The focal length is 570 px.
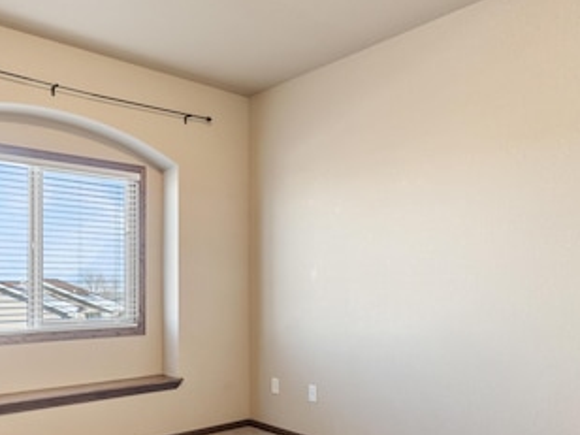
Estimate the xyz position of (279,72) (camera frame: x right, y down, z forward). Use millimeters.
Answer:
(-91, -1072, 4372)

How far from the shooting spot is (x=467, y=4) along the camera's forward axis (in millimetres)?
3406

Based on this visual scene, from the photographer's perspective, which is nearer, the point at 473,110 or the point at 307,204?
the point at 473,110

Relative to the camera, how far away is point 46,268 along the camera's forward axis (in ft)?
12.6

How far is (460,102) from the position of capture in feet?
11.2

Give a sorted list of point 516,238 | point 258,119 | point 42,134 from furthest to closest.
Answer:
point 258,119
point 42,134
point 516,238

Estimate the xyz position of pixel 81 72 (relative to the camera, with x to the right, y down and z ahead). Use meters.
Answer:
(-1.40, -0.96, 3.82)

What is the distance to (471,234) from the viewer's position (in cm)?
329

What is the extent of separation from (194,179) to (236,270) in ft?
2.68

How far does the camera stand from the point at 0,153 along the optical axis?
364 cm

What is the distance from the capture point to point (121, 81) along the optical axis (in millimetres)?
4033

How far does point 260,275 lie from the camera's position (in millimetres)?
4632

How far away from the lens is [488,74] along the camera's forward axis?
330cm

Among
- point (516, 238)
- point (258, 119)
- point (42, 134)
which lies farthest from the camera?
point (258, 119)

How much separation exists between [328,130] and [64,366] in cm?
252

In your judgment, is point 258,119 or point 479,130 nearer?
point 479,130

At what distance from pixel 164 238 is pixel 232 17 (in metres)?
1.77

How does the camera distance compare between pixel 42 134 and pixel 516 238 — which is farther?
pixel 42 134

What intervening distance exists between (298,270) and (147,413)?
1.54 meters

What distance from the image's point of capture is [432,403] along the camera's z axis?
337 cm

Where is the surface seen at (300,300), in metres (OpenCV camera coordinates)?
(0.07, 0.64, 4.29)

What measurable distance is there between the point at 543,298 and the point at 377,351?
114cm

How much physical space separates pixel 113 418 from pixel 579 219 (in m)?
3.11
